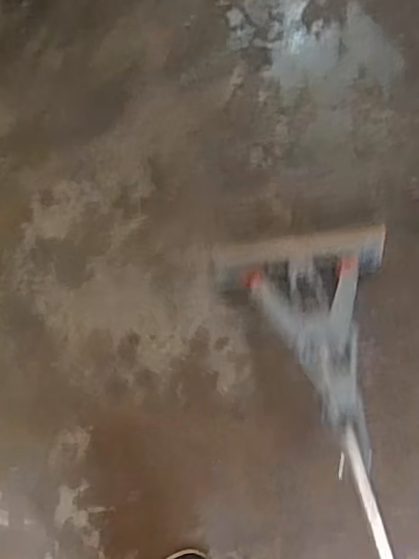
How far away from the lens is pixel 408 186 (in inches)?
42.45

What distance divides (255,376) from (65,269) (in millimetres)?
380

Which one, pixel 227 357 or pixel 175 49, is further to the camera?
pixel 175 49

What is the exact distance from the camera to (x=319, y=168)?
1076mm

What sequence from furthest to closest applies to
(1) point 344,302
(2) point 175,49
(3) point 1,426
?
(2) point 175,49, (3) point 1,426, (1) point 344,302

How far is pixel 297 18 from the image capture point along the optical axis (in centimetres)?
113.1

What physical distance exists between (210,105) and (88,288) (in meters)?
0.39

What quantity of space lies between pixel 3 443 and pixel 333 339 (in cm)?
58.8

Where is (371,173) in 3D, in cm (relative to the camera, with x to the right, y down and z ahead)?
(27.6, -17.4, 106.2)

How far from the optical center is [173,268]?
107.3 cm

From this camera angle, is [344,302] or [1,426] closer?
[344,302]

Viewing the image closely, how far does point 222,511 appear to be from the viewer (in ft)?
3.27

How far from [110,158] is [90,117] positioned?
0.269 feet

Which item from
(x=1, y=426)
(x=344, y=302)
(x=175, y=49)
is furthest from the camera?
(x=175, y=49)

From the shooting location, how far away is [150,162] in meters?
1.12

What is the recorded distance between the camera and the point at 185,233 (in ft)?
3.56

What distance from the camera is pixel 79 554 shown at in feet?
3.24

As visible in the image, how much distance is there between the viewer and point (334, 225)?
1047 millimetres

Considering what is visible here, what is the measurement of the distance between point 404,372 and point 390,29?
0.61 metres

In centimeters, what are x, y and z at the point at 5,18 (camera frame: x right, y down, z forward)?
(-36.3, -45.7, 114.9)

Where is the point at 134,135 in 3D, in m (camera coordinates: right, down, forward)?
(-0.134, -0.251, 1.129)

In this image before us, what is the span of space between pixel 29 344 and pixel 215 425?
350mm

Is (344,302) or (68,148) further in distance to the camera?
(68,148)
